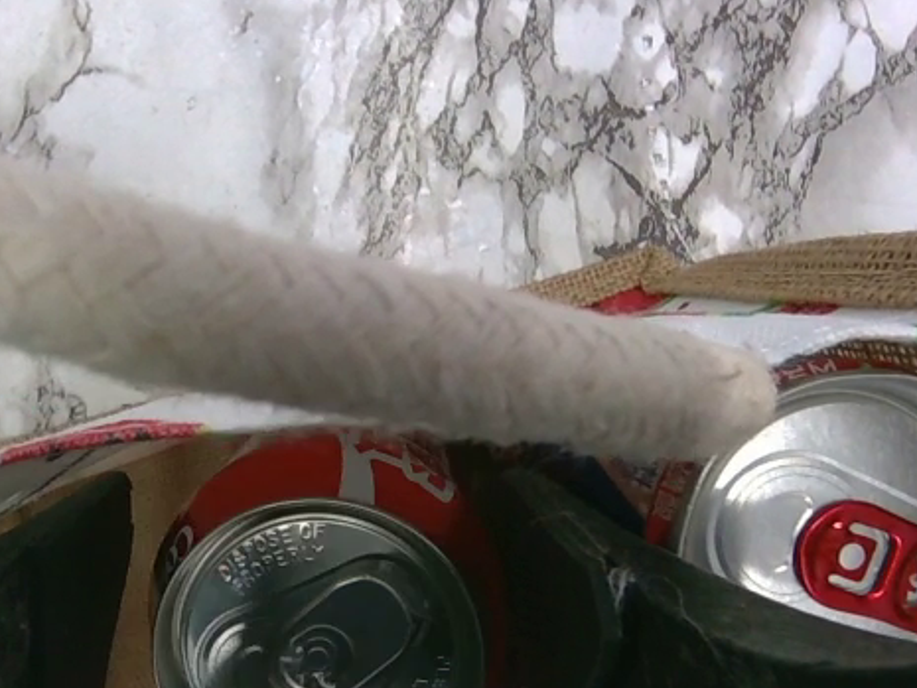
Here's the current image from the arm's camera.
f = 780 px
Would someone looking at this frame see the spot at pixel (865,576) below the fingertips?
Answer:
yes
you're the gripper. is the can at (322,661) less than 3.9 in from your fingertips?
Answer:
yes
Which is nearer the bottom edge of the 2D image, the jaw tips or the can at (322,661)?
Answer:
the can at (322,661)
